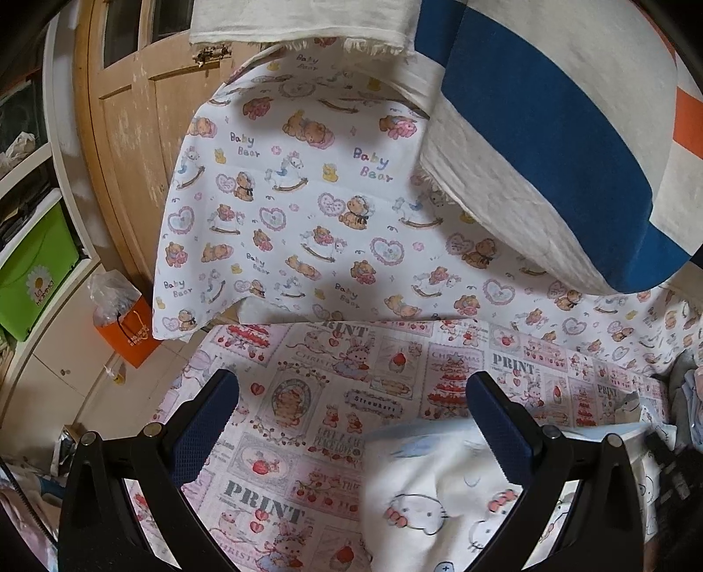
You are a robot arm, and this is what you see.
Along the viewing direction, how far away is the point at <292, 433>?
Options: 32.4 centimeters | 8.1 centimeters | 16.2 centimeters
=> 16.2 centimeters
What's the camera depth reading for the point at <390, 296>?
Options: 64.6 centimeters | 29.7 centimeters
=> 29.7 centimeters
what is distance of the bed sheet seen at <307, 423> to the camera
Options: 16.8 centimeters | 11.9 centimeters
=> 16.8 centimeters
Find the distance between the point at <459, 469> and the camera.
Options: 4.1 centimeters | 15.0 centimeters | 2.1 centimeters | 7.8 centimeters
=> 15.0 centimeters
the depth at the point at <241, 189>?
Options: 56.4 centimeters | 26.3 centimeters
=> 26.3 centimeters
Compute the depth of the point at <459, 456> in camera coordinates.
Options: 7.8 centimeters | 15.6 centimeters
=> 15.6 centimeters
